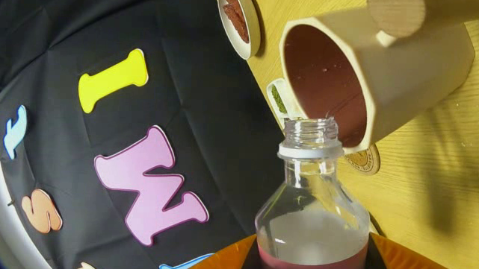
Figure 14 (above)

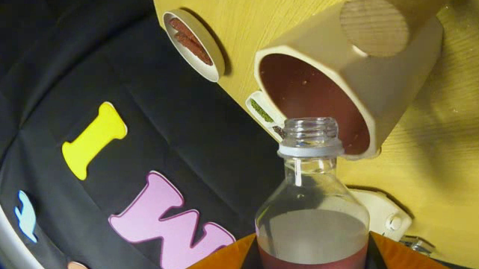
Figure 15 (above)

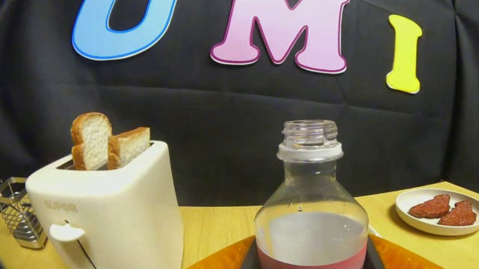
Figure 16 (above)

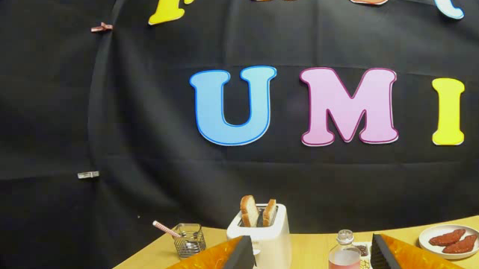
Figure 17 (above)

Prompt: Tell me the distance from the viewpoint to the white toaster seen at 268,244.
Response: The depth of the white toaster seen at 268,244 is 441 millimeters.

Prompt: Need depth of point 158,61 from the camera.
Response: The image puts point 158,61 at a depth of 881 millimeters.

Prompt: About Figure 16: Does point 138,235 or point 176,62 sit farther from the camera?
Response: Depth comparison of point 138,235 and point 176,62: the farther is point 176,62.

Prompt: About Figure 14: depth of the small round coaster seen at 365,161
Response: Seen from the camera, the small round coaster seen at 365,161 lies at a depth of 313 millimeters.

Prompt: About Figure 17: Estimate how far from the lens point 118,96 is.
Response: The image puts point 118,96 at a depth of 909 millimeters.

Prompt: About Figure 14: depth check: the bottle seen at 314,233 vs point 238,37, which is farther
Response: Of the bottle seen at 314,233 and point 238,37, the camera is farther from point 238,37.

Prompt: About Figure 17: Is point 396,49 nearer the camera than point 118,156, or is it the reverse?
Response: Of the two, point 396,49 and point 118,156, the one nearest the camera is point 396,49.

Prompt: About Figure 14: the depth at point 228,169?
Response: The depth of point 228,169 is 722 millimeters.

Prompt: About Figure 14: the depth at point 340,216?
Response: Along the camera's viewing axis, point 340,216 is 99 millimeters out.

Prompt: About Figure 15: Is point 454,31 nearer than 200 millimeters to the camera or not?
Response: Yep.

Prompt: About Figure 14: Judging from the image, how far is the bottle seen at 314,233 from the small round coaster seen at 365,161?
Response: distance from the bottle seen at 314,233 to the small round coaster seen at 365,161 is roughly 260 millimeters

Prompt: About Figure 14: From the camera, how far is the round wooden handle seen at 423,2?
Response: The z-distance from the camera to the round wooden handle seen at 423,2 is 49 millimeters.

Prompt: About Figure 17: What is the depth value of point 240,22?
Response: The z-distance from the camera to point 240,22 is 827 millimeters.

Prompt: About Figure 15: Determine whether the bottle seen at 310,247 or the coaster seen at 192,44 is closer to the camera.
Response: Checking the bottle seen at 310,247 against the coaster seen at 192,44, the one with less depth is the bottle.

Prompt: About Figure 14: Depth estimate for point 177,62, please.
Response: The camera sees point 177,62 at a depth of 790 millimeters.

